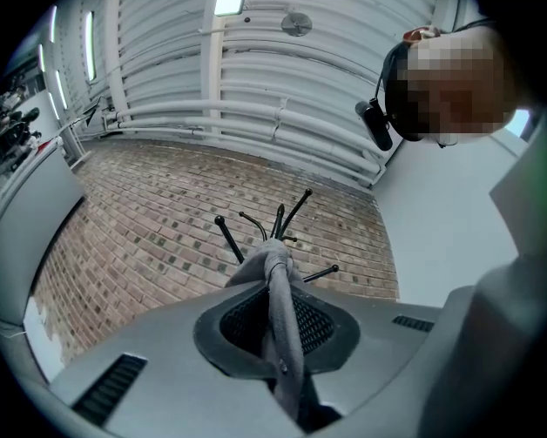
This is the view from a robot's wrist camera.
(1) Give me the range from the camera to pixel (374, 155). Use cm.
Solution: 109.6 centimetres
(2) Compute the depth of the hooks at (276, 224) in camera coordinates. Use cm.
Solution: 45.0 centimetres
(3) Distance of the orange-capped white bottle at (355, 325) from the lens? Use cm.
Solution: not in view
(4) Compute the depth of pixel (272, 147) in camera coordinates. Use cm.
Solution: 109.0 centimetres
